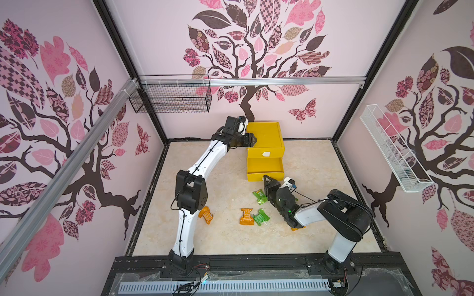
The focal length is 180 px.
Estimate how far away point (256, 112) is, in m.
1.14
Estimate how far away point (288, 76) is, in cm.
95.9
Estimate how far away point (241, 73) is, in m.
0.94
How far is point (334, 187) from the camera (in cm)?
100.1
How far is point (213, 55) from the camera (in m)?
0.88
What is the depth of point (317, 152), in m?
1.17
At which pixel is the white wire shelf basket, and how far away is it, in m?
(383, 137), 0.858 m
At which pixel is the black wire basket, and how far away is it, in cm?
(145, 98), 99.7 cm
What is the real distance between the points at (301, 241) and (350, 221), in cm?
40.5
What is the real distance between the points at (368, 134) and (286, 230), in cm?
61.9
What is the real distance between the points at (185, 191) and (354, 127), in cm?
106.1
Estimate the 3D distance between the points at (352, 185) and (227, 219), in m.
0.76
